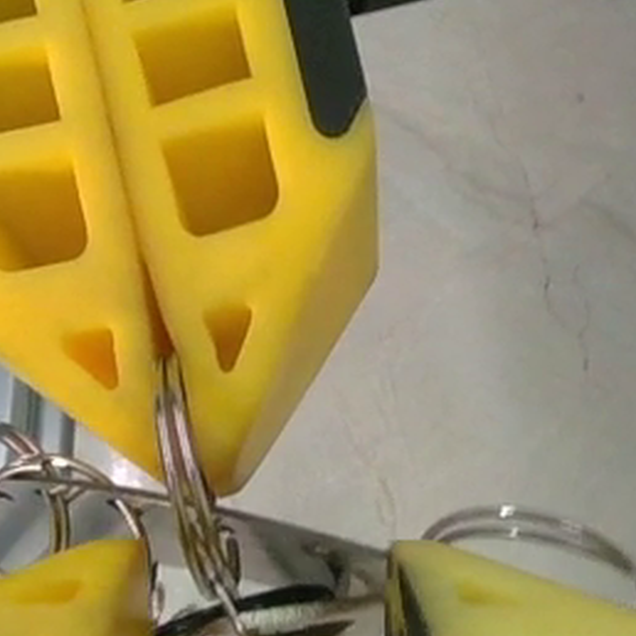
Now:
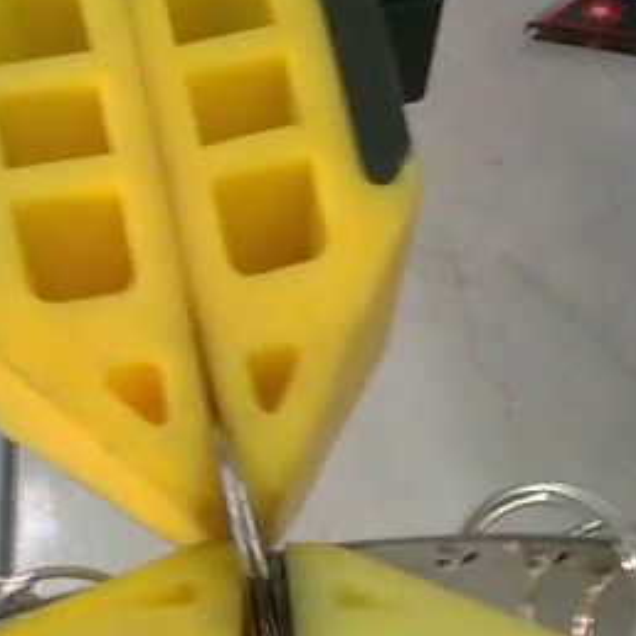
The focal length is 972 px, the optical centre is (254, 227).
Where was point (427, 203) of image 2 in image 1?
[503, 141]
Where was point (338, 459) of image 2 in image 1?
[402, 409]
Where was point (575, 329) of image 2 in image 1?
out of view
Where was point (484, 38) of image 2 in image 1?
out of view
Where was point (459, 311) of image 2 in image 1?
[535, 256]
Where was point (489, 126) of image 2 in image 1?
[572, 59]
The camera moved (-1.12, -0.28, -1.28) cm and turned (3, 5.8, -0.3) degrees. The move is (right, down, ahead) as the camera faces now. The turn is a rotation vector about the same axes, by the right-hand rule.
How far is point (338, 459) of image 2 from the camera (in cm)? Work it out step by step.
Match in image 1: (402, 409)
Lens distortion: small
Without the rotation = (402, 409) rotated by (-3, -5.8, 0.3) degrees = (303, 461)
Disparity in x = 303 - 338 = -35 px
Pixels from centre = 303 - 254 = 49 px
Depth = (focal length * move right - pixels from centre * move ahead) / disparity = (972 * (-1.12) - 49 * (-1.28)) / (-35) = (-1088.64 - (-62.72)) / (-35) = -1025.92 / (-35) = 29.3 cm
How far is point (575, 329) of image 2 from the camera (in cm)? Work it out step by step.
Match in image 1: out of view, so can't triangulate
Depth ~ 30.8 cm
